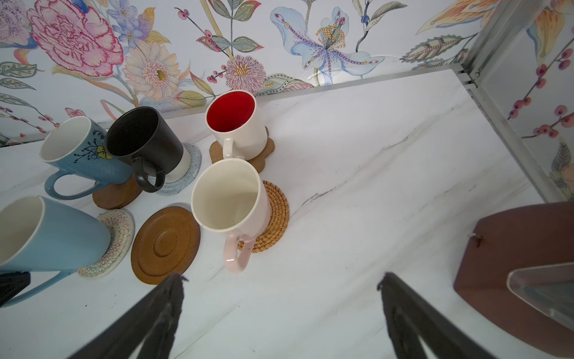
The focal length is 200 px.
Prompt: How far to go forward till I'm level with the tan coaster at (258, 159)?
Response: Still 10.6 inches.

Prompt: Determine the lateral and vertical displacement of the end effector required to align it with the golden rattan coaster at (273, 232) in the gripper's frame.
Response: The gripper should go 0.5 inches left and 4.6 inches down.

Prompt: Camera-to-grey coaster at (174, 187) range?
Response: It's roughly 14.3 inches from the lens.

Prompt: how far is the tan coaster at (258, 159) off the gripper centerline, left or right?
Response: For the tan coaster at (258, 159): 1.7 inches left.

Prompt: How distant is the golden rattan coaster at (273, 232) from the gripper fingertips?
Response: It's 8.0 inches.

